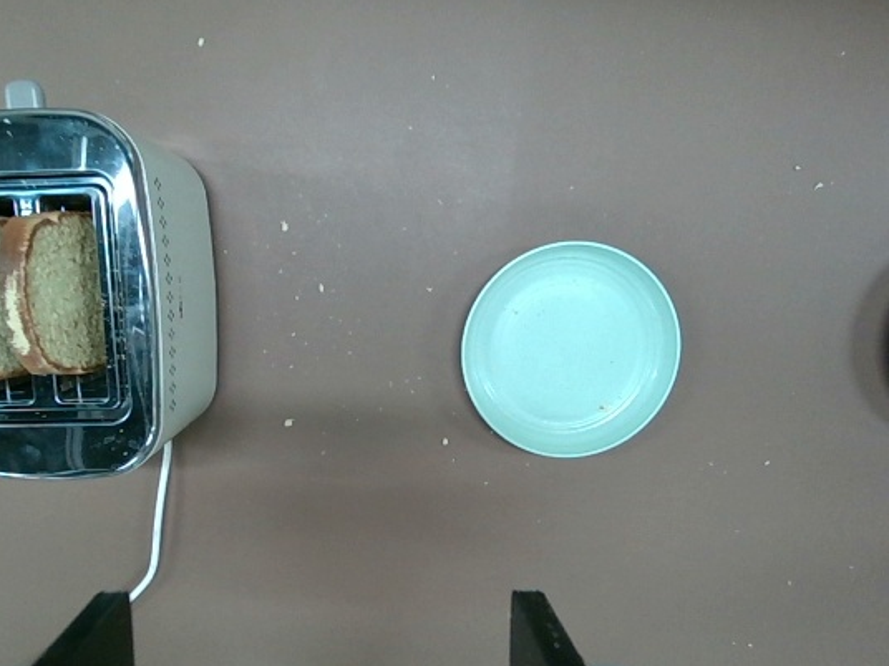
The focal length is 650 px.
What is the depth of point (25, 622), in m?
0.658
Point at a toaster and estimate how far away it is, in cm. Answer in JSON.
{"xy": [20, 159], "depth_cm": 41.1}
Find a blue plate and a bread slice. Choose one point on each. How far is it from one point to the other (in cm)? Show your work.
Blue plate: pixel (569, 342), depth ≈ 59.6 cm
Bread slice: pixel (50, 264), depth ≈ 40.1 cm
Difference in the image plane ≈ 39.0 cm
Depth difference = 59.6 − 40.1 = 19.5 cm
Straight-line distance = √(difference in the image plane² + depth difference²) = √(39.0² + 19.5²) = 43.6 cm
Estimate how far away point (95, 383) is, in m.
0.441
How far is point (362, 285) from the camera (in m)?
0.598
